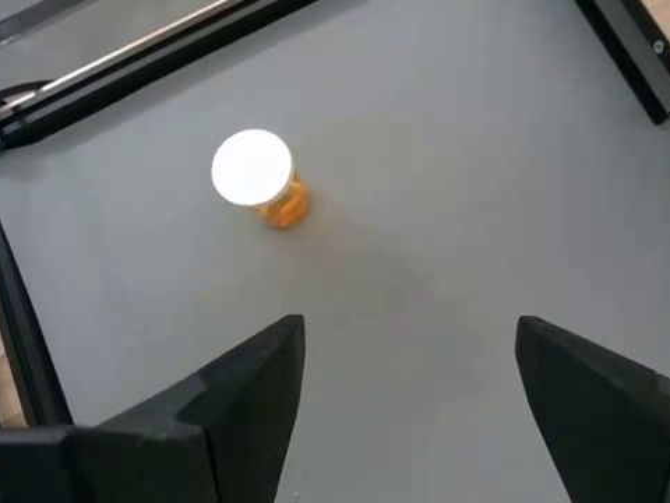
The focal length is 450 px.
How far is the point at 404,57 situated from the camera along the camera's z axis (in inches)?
12.77

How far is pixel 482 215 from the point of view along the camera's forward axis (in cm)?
29.4

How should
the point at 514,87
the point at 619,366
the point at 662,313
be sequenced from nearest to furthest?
the point at 619,366, the point at 662,313, the point at 514,87

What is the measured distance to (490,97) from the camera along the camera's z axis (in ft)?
1.012

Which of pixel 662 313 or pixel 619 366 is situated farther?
pixel 662 313

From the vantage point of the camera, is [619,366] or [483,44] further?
[483,44]

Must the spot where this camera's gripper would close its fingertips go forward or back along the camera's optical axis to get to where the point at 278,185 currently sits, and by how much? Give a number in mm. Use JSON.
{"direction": "forward", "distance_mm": 141}

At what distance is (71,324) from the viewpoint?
0.326 metres

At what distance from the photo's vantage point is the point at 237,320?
0.308 m

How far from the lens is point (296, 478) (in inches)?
11.11

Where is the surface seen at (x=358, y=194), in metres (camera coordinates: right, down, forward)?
(0.016, -0.039, 0.310)

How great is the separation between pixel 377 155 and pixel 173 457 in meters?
0.281

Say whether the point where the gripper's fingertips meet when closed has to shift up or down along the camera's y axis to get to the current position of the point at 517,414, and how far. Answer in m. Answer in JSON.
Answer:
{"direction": "down", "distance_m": 0.080}

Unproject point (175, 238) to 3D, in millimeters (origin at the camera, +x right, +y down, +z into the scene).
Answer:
(-111, -9, 326)

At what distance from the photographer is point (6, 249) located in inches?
13.27

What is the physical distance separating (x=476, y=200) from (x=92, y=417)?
0.294 m

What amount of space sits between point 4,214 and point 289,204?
8.75 inches

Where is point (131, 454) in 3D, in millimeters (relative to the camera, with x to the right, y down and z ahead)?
(-19, 19, 44)

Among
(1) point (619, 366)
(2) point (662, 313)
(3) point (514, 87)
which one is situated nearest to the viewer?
(1) point (619, 366)

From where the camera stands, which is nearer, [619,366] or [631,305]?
[619,366]

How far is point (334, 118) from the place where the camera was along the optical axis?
0.324 m

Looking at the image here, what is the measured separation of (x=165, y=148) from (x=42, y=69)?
129 mm

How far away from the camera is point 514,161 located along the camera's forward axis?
29.7cm

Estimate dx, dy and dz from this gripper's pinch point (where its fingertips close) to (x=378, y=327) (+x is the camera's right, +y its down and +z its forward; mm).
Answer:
(10, 29, 183)

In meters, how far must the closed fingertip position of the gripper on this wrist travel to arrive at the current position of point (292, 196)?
0.191

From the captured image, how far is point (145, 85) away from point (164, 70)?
0.73 inches

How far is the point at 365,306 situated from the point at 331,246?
0.046 meters
